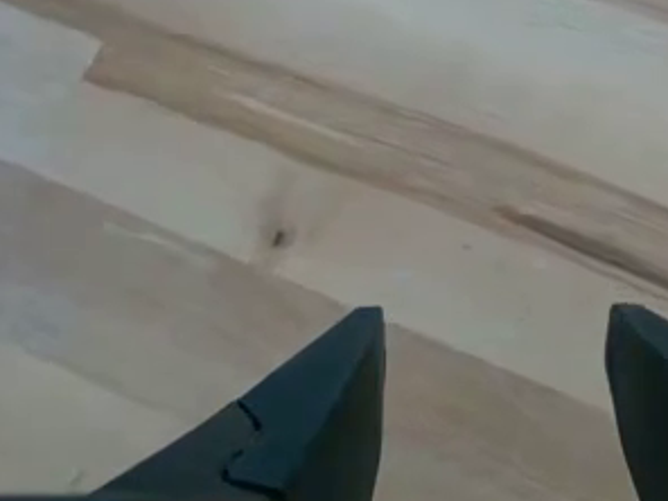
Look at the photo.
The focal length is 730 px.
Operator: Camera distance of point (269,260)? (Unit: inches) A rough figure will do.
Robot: 8 in
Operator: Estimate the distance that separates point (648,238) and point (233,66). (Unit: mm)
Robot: 128 mm
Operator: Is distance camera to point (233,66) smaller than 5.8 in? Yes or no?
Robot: no
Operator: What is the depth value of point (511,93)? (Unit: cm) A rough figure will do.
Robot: 21 cm
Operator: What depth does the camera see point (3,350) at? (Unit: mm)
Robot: 206 mm
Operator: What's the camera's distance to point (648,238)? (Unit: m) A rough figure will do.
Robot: 0.19 m
